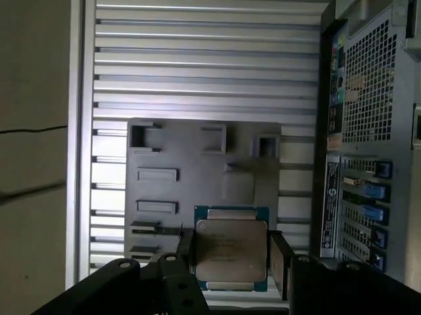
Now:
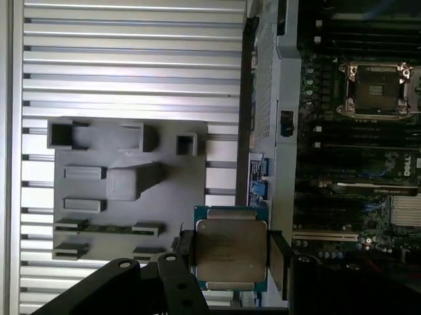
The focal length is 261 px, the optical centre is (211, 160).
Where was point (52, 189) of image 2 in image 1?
[122, 192]
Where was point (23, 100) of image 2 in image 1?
[93, 102]
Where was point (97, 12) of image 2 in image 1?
[170, 12]
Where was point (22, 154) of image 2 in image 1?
[92, 156]
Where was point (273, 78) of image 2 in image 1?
[397, 81]
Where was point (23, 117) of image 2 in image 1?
[93, 118]
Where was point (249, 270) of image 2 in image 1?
moved
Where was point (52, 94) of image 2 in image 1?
[123, 95]
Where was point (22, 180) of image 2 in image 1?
[91, 182]
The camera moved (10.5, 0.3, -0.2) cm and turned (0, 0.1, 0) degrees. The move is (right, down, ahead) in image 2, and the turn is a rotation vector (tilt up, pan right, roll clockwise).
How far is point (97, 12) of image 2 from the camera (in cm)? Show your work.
Match in image 1: (170, 12)
Lens distortion: small
Without the rotation = (170, 12) rotated by (0, -0.1, 0) degrees = (170, 12)
Parallax in x = 170 − 97 = 73 px
Pixels from centre = 170 − 211 = -41 px
Depth = (focal length × move right − pixels from centre × move ahead) ÷ parallax = (261 × 10.5 − (-41) × (-0.2)) ÷ 73 = (2740.5 − 8.2) ÷ 73 = 2732.3 ÷ 73 = 37.4 cm
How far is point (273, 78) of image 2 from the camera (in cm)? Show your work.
Match in image 1: (397, 81)
Lens distortion: small
Without the rotation = (397, 81) rotated by (0, -0.1, 0) degrees = (396, 81)
Parallax in x = 396 − 273 = 123 px
Pixels from centre = 396 − 211 = 185 px
Depth = (focal length × move right − pixels from centre × move ahead) ÷ parallax = (261 × 10.5 − 185 × (-0.2)) ÷ 123 = (2740.5 − (-37)) ÷ 123 = 2777.5 ÷ 123 = 22.6 cm
